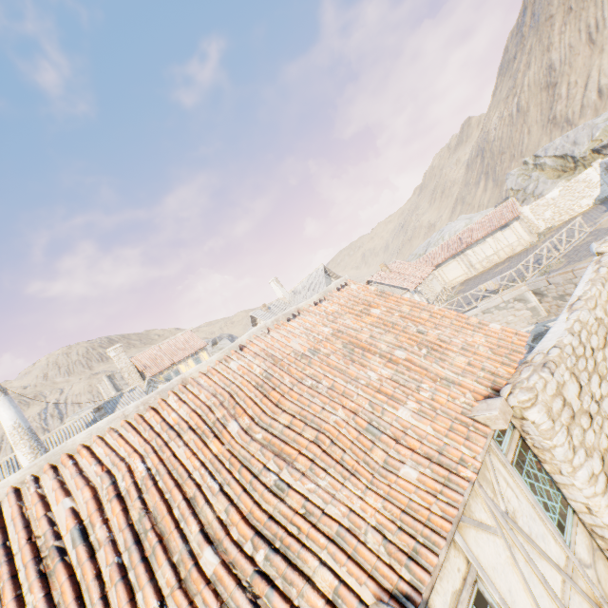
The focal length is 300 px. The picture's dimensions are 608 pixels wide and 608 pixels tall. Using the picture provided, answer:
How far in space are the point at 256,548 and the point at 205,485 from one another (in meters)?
0.97

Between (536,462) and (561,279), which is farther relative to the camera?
(561,279)

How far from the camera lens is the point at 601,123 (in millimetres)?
27766

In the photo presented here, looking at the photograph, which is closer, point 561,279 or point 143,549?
point 143,549

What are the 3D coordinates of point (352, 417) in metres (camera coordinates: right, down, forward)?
(0.71, 1.64, 4.39)

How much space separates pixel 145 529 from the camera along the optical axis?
327cm

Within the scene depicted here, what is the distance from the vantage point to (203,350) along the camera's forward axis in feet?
113

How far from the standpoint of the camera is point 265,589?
2803 millimetres

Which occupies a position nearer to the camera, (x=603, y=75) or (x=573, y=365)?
(x=573, y=365)

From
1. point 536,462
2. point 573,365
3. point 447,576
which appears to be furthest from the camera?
point 573,365

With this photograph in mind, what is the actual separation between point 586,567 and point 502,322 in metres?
18.7

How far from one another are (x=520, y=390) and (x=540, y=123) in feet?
232

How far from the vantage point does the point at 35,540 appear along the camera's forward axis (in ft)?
10.7

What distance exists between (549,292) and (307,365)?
1895 cm

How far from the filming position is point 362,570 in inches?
113

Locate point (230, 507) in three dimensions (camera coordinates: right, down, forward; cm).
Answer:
(-83, 229, 341)

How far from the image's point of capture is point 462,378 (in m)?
5.03

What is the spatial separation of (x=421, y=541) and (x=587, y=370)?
13.8 ft

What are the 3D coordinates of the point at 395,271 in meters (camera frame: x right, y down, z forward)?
(8.97, -3.21, 29.75)

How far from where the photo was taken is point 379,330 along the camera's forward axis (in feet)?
20.4

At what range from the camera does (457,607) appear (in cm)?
291

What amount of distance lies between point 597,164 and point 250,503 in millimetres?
37404

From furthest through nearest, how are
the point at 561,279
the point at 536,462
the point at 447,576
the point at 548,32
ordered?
the point at 548,32 → the point at 561,279 → the point at 536,462 → the point at 447,576
